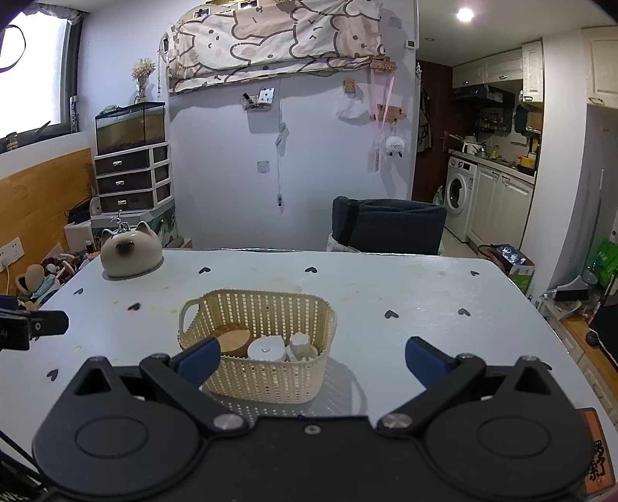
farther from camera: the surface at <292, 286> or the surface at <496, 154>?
surface at <496, 154>
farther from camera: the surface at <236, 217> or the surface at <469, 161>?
surface at <469, 161>
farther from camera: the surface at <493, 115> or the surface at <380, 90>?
surface at <493, 115>
